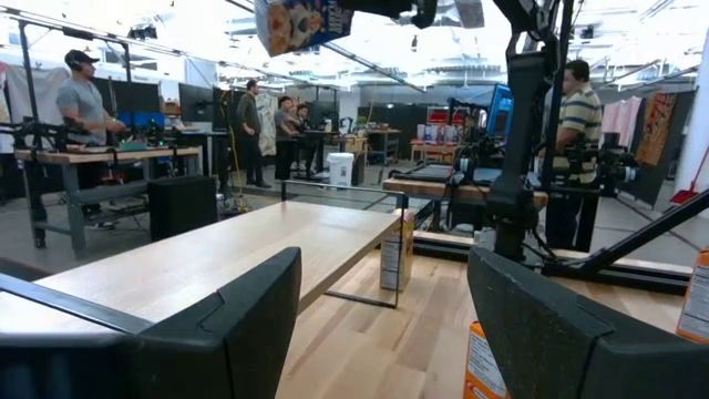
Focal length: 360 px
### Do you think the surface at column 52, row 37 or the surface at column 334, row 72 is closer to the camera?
The surface at column 52, row 37.

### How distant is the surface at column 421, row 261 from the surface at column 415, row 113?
4.15m.

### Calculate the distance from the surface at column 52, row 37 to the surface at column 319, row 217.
4.18m.

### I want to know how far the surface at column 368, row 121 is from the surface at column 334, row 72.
0.81m.

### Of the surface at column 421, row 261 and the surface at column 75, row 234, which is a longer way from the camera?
The surface at column 75, row 234.

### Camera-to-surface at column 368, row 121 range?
4.77m.

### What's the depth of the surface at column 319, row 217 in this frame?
0.49m.

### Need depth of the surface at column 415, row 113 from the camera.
4.65m.

